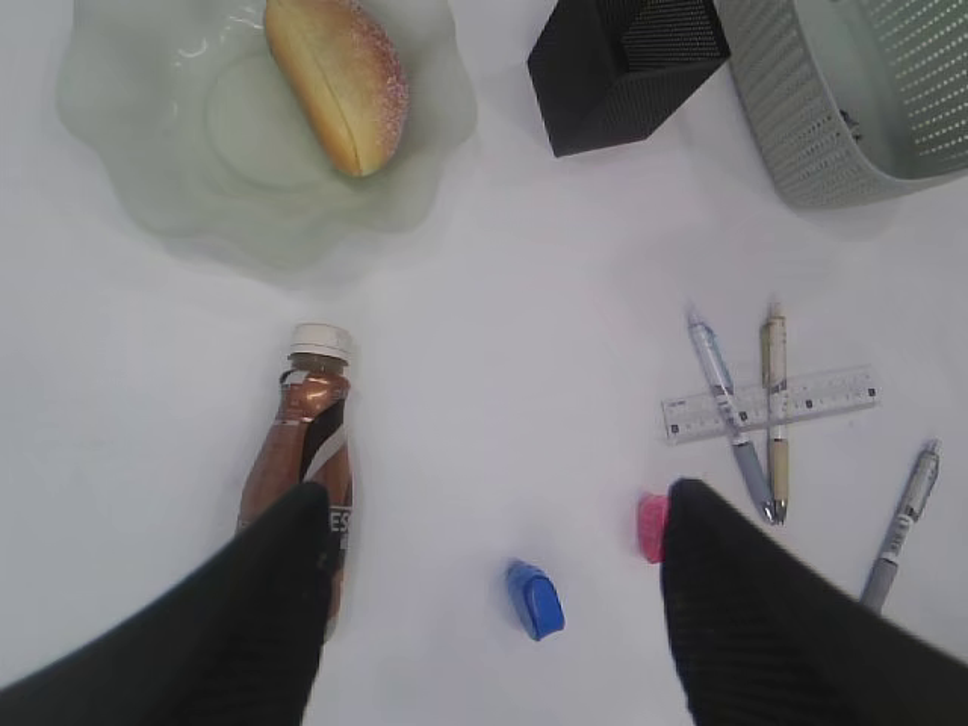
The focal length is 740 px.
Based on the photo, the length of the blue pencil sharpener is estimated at forty-seven millimetres.
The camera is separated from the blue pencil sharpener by four hundred eleven millimetres.
